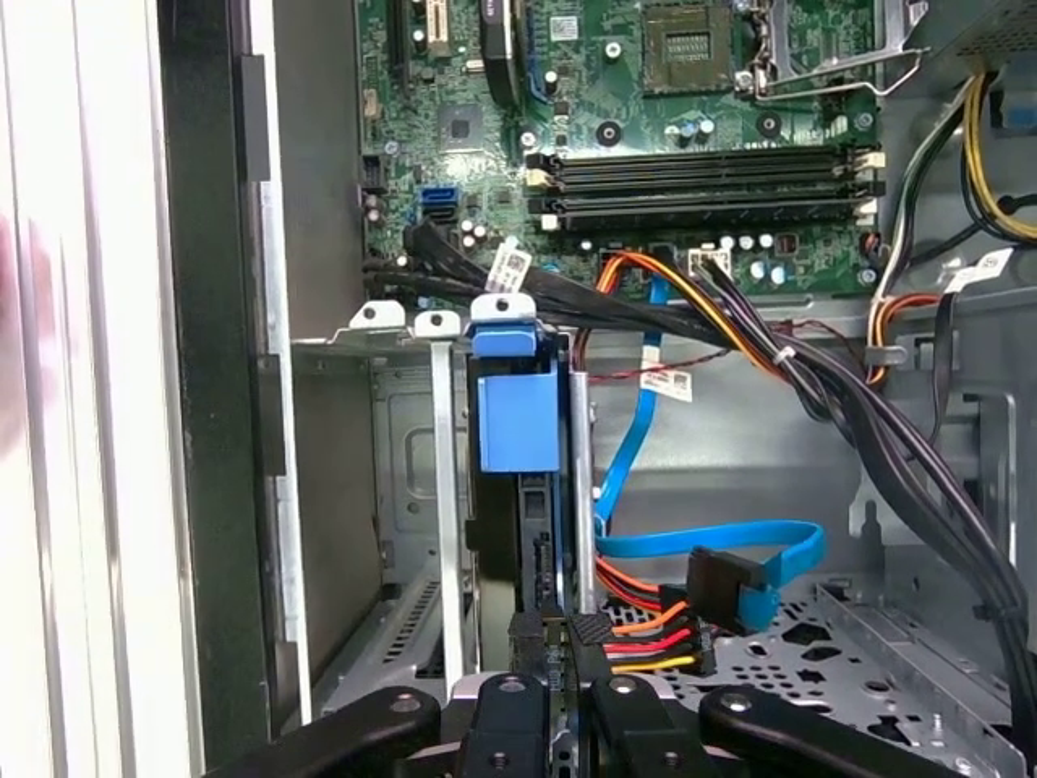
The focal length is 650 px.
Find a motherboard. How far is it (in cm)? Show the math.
Pixel: (574, 130)
Opposite edges: (363, 147), (877, 147)
Size in pixels = 877 - 363 = 514 px
Real size: about 24.1 cm
Distance = focal length * real size / size in pixels = 650 * 24.1 / 514 = 30.5 cm
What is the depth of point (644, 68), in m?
0.305
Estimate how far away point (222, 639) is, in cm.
16.5
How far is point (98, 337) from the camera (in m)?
0.348
